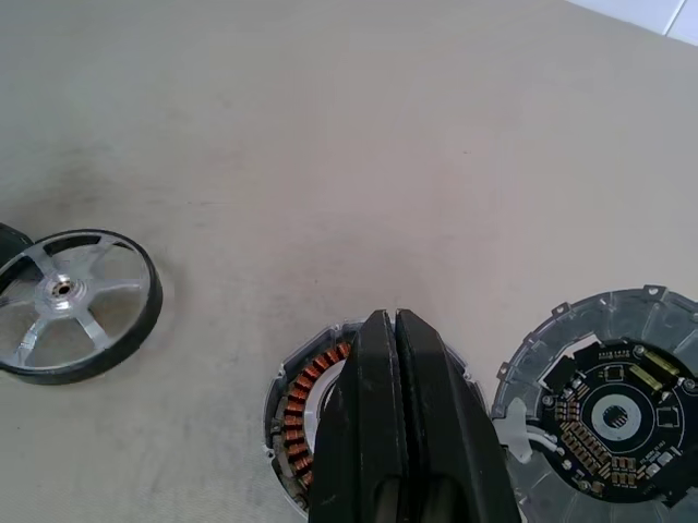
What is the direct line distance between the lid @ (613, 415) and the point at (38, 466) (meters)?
The vector from the lid @ (613, 415) to the point at (38, 466) has a length of 0.223 m.
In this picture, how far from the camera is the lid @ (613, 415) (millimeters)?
Along the camera's viewing axis, the lid @ (613, 415) is 126 mm out.
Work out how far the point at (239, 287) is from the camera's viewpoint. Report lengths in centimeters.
The camera sees the point at (239, 287) at a depth of 24.3 cm.
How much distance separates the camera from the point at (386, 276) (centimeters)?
The point at (386, 276) lies at roughly 24.8 cm from the camera.
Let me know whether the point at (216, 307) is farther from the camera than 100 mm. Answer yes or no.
yes
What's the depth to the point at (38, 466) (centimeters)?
Along the camera's viewing axis, the point at (38, 466) is 18.2 cm out.
